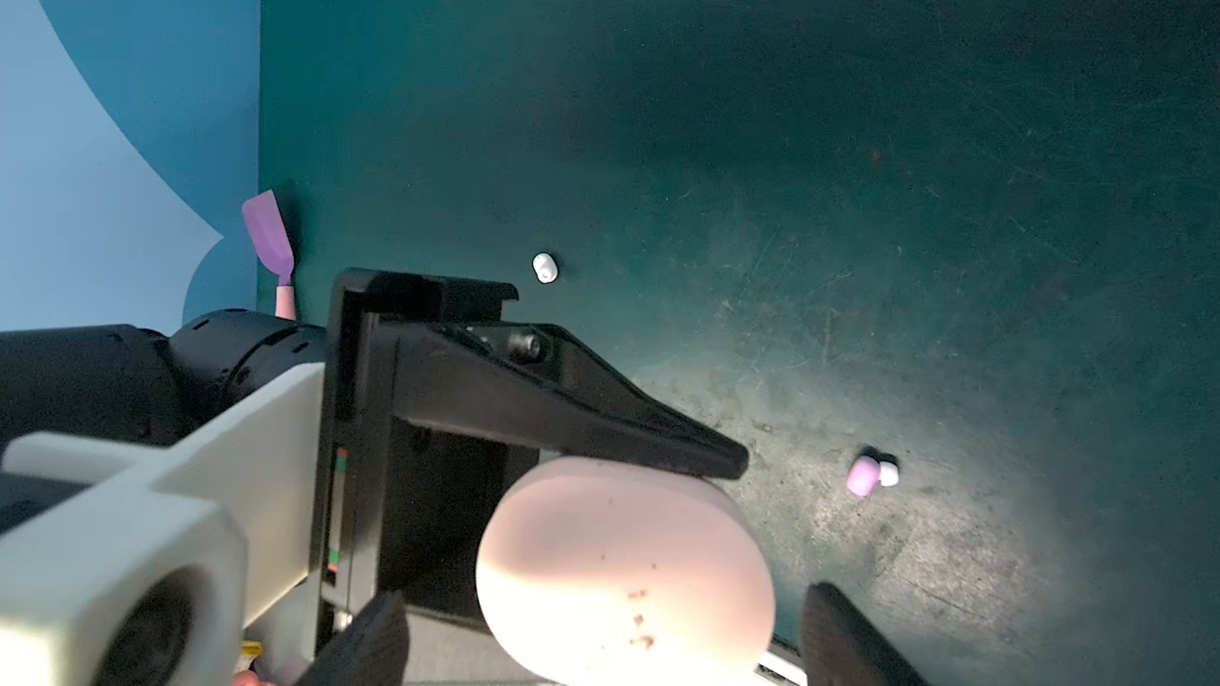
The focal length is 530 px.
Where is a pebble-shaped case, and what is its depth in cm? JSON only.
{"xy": [623, 575], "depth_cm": 10.0}
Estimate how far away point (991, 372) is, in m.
0.27
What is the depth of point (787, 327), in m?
0.32
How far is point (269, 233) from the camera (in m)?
0.59
